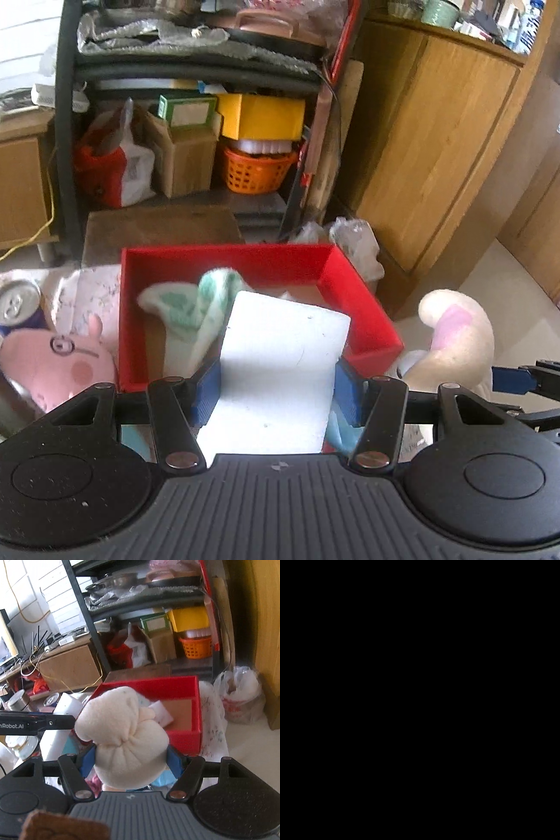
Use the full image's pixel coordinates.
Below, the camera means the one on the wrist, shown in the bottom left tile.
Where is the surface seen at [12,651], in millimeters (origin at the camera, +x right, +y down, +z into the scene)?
(-1060, -431, 993)

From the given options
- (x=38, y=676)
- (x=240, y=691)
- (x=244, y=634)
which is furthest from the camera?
(x=38, y=676)

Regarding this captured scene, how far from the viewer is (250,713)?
58.5 cm

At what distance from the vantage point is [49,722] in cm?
15.4

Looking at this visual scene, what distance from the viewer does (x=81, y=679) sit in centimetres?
89.5

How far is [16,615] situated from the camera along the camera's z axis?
927mm

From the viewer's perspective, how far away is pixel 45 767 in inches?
2.84

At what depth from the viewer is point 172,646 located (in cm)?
82.9

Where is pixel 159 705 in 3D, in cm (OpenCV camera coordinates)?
(4.6, 1.4, 37.5)

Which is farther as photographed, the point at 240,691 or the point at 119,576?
the point at 119,576

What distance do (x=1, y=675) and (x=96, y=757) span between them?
4.977 feet

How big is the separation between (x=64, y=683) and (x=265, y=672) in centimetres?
112.0

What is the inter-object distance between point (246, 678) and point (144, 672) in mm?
419

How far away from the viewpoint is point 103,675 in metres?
0.870

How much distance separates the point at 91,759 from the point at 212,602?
0.684 meters

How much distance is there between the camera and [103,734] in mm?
113

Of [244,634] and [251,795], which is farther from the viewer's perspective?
[244,634]
